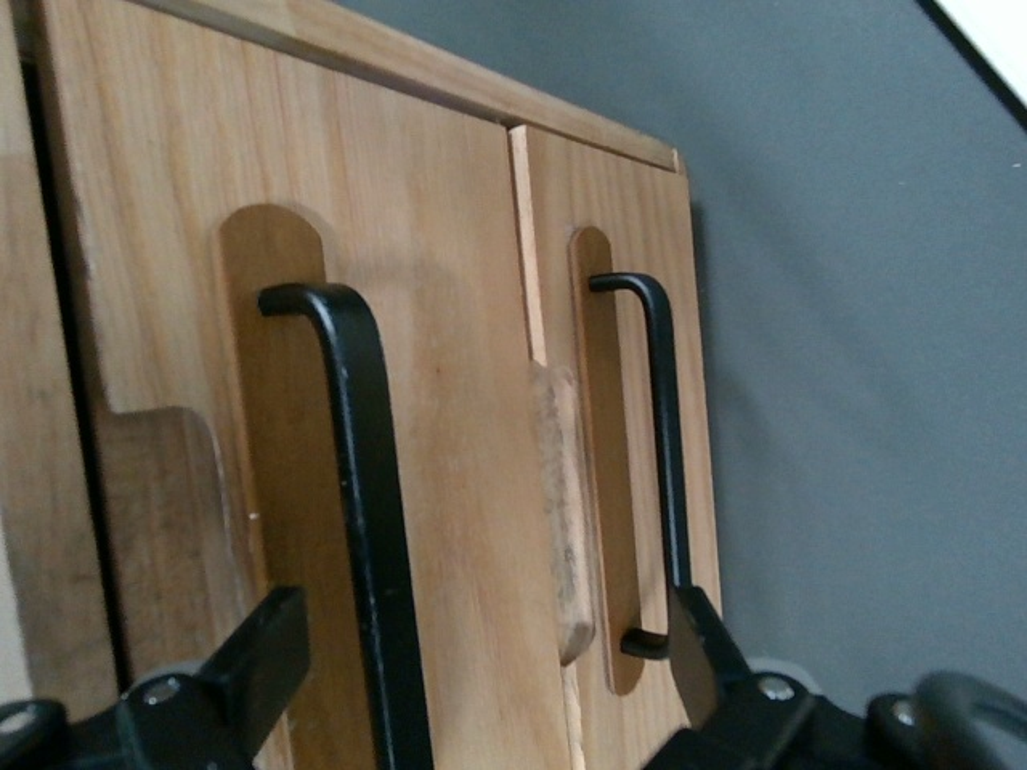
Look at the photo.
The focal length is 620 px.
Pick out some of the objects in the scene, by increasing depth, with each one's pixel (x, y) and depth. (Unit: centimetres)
wooden cabinet: [55, 639]; 12.0 cm
wooden cabinet: [209, 154]; 14.7 cm

